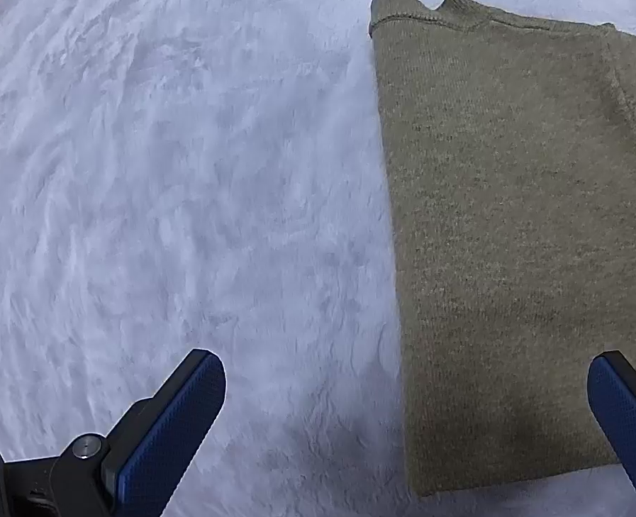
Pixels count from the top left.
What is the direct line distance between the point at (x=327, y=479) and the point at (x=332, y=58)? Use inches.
My estimate is 12 inches.

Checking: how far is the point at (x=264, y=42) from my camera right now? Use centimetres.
It's about 33 centimetres away.

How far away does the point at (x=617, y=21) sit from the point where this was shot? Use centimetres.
26 centimetres, roughly.

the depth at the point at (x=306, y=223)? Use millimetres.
The point at (x=306, y=223) sits about 308 millimetres away.

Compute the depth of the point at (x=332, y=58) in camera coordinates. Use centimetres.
I'd say 32 centimetres.

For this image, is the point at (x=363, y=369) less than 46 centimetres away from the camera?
yes

